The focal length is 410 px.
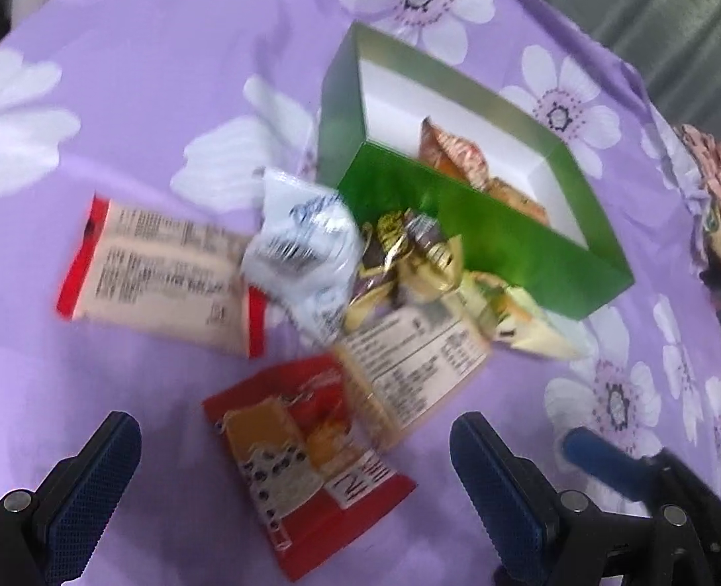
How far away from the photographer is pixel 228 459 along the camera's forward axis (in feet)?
0.478

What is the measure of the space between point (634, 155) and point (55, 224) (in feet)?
2.632

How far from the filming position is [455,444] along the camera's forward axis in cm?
10.8

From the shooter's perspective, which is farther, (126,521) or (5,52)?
(5,52)

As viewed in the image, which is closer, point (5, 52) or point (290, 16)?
point (5, 52)

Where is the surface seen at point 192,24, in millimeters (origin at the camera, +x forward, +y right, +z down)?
(299, -146, -256)

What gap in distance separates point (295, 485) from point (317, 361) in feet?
0.181

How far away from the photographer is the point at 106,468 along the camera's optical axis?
7.6 centimetres

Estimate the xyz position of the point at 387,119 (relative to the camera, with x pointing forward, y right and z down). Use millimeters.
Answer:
(358, 29, -161)

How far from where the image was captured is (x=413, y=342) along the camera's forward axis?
20.8 centimetres

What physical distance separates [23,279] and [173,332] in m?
0.076

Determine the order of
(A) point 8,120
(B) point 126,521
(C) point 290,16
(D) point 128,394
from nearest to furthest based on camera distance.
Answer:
(B) point 126,521
(D) point 128,394
(A) point 8,120
(C) point 290,16

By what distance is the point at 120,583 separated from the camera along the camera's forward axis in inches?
3.87

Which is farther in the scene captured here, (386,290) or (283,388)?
(386,290)

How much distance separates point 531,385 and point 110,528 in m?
0.259

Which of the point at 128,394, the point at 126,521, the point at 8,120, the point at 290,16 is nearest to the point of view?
the point at 126,521

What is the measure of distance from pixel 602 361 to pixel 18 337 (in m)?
0.423

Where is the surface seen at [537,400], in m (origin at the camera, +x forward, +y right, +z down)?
(0.258, 0.125, 0.073)

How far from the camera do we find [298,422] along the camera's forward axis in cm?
14.9

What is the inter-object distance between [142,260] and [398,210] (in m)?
0.140

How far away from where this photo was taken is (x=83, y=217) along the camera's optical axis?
164 mm

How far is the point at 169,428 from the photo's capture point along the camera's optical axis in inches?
5.51

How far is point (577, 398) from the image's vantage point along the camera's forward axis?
28.3 centimetres
